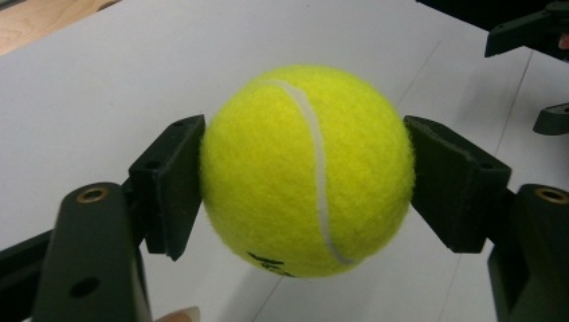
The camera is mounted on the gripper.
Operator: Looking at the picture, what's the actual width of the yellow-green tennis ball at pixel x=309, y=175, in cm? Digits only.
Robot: 6.5
